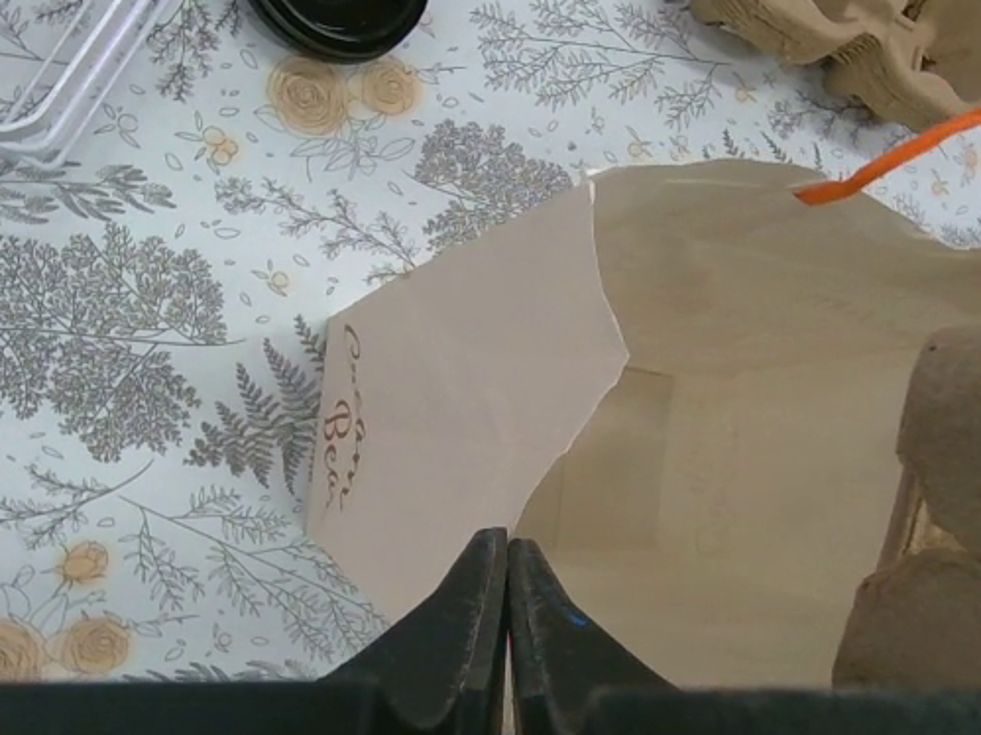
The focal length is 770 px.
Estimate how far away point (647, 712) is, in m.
0.032
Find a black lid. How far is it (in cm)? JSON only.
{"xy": [352, 22], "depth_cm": 36.4}
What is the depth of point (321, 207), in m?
0.384
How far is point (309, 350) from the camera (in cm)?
38.6
